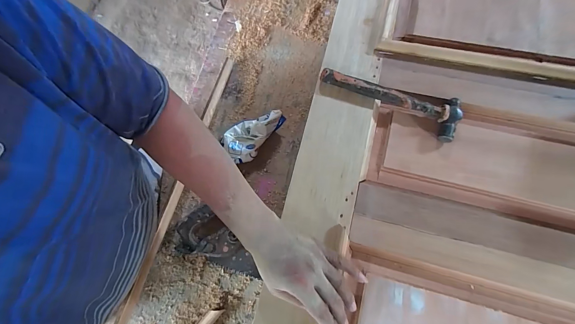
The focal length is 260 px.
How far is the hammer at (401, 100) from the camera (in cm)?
46.0
